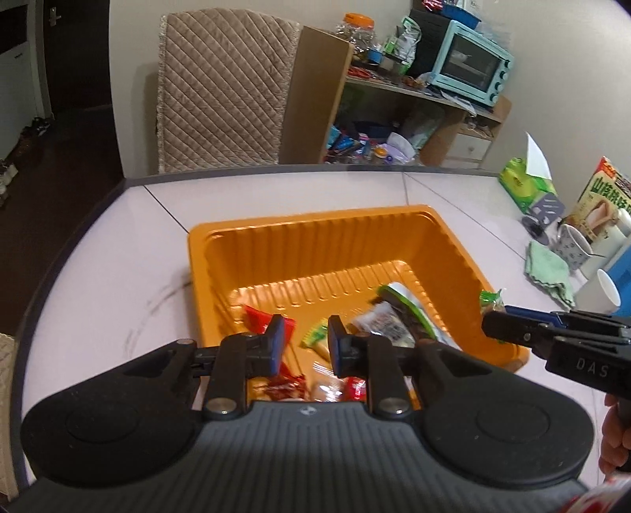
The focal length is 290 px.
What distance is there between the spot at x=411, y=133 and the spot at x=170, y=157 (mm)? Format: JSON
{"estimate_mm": 1013}

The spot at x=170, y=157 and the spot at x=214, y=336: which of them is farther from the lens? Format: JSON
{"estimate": "spot at x=170, y=157"}

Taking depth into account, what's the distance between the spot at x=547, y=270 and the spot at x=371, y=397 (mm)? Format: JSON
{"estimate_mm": 521}

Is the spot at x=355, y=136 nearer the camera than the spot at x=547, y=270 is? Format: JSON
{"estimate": false}

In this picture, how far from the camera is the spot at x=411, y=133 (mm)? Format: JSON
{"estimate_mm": 1205}

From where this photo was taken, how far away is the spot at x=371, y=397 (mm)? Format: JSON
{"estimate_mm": 64}

